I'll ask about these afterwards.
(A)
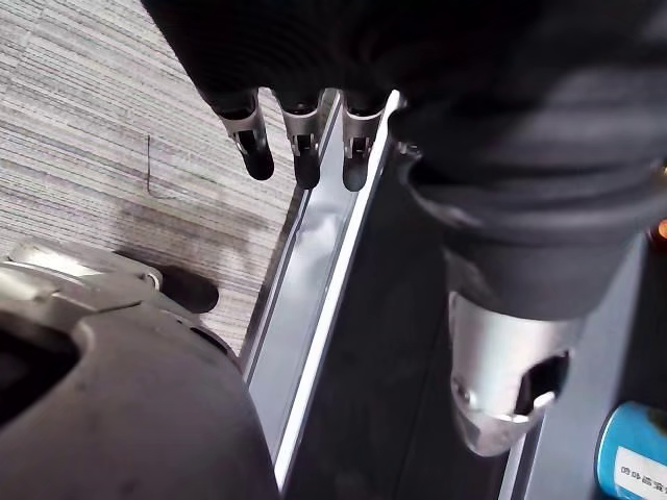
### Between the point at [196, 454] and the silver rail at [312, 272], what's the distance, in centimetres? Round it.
It's about 39 centimetres.

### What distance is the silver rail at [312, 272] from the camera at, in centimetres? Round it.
Close to 51 centimetres.

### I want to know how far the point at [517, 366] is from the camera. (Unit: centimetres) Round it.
Its depth is about 8 centimetres.

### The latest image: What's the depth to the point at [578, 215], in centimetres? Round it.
The depth is 6 centimetres.

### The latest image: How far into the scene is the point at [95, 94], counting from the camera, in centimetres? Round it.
Approximately 50 centimetres.

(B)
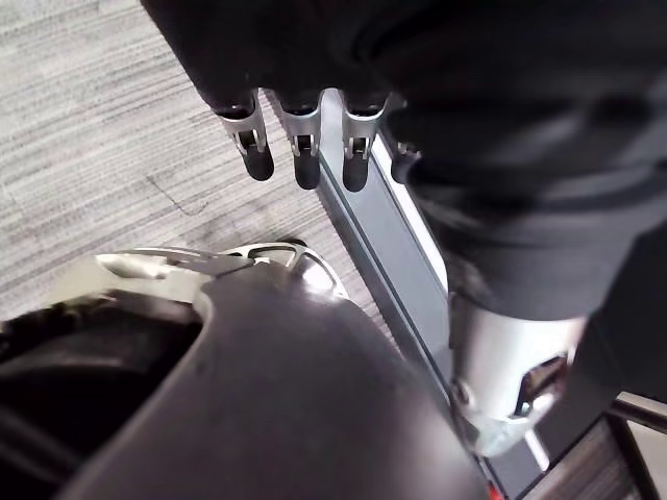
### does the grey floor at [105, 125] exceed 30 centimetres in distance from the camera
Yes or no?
yes

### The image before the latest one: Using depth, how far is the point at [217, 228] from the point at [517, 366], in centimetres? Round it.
~57 centimetres

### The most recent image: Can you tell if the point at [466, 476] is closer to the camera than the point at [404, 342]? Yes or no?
yes

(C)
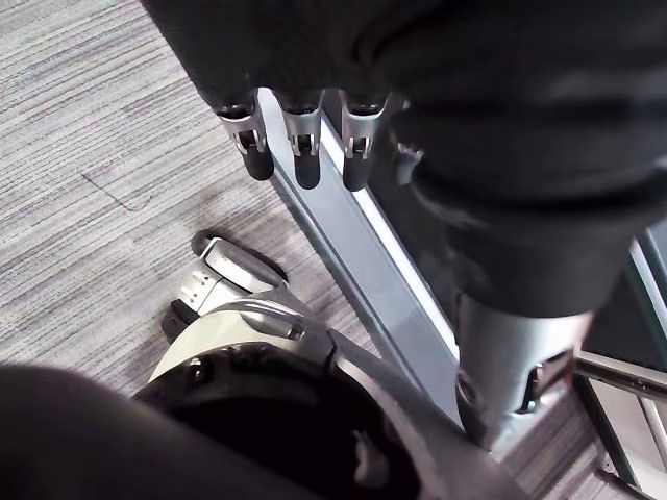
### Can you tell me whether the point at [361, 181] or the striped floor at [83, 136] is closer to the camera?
The point at [361, 181], it seems.

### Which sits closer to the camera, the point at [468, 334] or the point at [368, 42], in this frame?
Should be the point at [368, 42].

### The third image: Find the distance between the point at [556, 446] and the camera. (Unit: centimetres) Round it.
About 78 centimetres from the camera.

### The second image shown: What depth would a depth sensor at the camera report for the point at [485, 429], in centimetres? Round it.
The depth is 10 centimetres.

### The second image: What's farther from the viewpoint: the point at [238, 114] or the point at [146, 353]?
the point at [238, 114]

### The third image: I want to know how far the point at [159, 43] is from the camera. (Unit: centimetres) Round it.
The camera is 56 centimetres from the point at [159, 43].

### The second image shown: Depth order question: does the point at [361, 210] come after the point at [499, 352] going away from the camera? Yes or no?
yes

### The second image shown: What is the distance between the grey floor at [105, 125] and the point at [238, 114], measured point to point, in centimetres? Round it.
About 58 centimetres apart.

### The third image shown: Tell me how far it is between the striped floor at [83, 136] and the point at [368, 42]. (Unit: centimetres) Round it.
~66 centimetres

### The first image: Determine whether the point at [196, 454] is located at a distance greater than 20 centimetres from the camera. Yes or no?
no

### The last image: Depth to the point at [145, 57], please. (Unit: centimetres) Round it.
I'd say 55 centimetres.

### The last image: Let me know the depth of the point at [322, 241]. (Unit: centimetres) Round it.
I'd estimate 51 centimetres.

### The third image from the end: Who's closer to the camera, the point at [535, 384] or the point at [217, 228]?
The point at [535, 384] is nearer.

